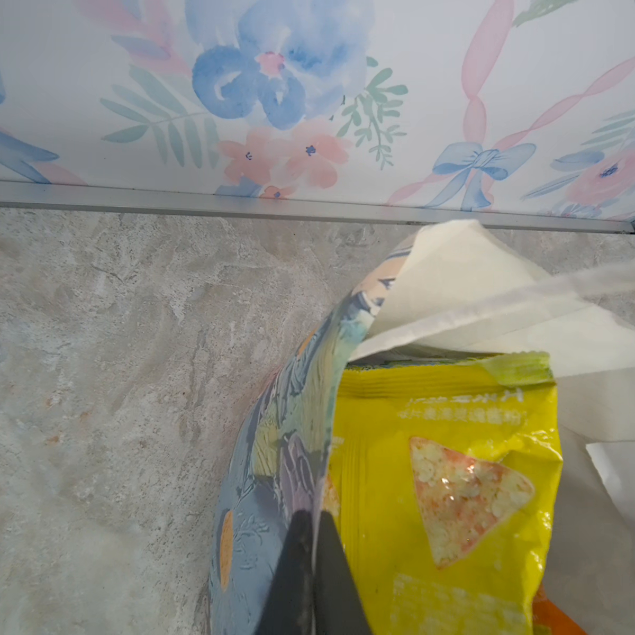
The separation between the fingertips and the yellow bag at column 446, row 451 measures 6.6 cm.
